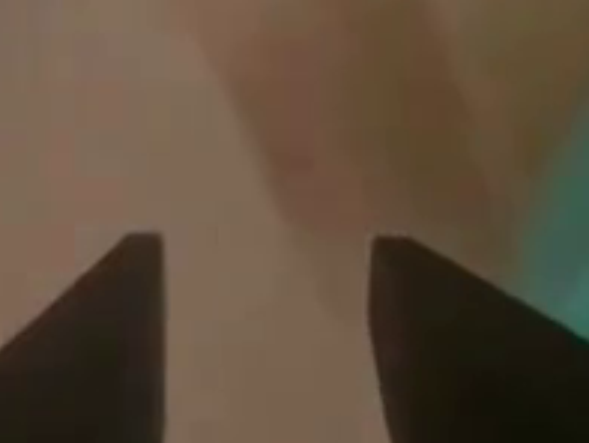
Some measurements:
Find the depth of the point at column 145, row 43. A rough figure will do. -> 8 inches from the camera.
how far away is the point at column 186, row 67 from the point at column 575, row 345
A rough figure will do. -> I get 6 inches.
Give the depth of the point at column 464, row 136 relative to the camera. A rough figure will do. -> About 9 inches.
Distance of the point at column 285, row 73 relative to the point at column 270, row 246? A rough figure will do. -> Around 2 inches.
What's the range from the camera to the point at column 438, row 231? A rough figure will do. -> Depth: 10 inches.
Which is further into the scene, the point at column 575, row 345 or the point at column 270, row 246? -> the point at column 270, row 246
